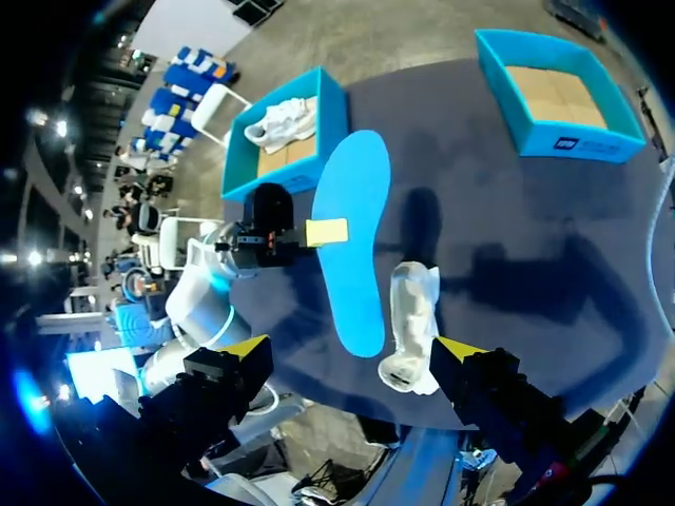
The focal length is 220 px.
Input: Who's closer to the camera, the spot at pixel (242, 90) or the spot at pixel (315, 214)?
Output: spot at pixel (315, 214)
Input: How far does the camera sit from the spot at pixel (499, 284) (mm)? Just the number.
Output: 375
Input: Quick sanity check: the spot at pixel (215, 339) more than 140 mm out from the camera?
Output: Yes.
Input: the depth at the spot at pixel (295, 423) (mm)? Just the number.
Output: 1687
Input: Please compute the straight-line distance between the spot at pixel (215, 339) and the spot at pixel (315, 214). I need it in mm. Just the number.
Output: 271
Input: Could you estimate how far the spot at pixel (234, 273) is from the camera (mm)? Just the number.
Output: 305
